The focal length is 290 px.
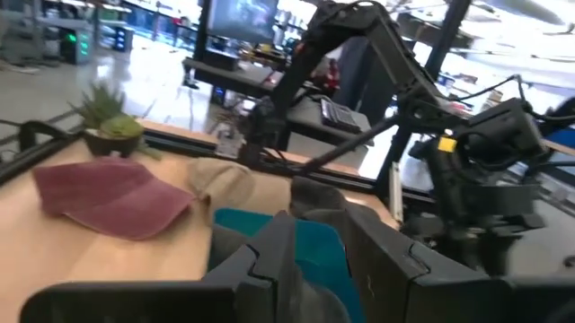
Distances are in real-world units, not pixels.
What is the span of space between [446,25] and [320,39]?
0.34m

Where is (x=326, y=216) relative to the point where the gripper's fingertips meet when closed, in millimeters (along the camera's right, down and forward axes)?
(54, 73, 403)

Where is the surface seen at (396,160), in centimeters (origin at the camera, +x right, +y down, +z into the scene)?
(28.4, -1.2, 77.2)

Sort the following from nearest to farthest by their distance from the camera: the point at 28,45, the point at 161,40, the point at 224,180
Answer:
the point at 224,180 → the point at 28,45 → the point at 161,40

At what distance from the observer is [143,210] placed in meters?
0.41

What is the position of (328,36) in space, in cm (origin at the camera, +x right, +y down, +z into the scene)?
(6.9, -22.9, 51.7)

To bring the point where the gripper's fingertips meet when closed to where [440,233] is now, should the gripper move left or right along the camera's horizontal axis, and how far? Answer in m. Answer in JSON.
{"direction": "right", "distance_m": 0.172}

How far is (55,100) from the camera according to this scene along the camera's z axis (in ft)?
9.22

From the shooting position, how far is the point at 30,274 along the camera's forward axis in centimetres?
31.1

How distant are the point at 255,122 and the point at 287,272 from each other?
2.029 ft

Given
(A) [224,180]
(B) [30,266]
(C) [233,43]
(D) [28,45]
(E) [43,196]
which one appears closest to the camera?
(B) [30,266]

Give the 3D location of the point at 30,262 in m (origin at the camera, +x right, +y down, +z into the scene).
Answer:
(-0.291, 0.110, 0.324)

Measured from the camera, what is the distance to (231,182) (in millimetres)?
499

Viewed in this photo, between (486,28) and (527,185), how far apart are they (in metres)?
4.72

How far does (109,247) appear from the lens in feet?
1.24

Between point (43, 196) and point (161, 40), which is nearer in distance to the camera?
point (43, 196)

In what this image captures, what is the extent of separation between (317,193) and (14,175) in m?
0.50

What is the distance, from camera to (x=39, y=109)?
100.58 inches

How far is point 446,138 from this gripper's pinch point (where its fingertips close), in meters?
0.34

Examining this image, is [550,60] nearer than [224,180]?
No

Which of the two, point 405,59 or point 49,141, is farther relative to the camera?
point 49,141

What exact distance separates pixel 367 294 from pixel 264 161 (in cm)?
65.9

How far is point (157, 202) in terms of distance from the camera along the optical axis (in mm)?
427

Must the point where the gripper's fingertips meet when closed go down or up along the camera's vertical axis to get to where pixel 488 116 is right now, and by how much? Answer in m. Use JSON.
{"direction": "up", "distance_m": 0.080}

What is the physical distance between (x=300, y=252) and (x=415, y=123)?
25.8 centimetres

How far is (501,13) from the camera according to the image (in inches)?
150.42

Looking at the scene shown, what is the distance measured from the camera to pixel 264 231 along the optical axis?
8.4cm
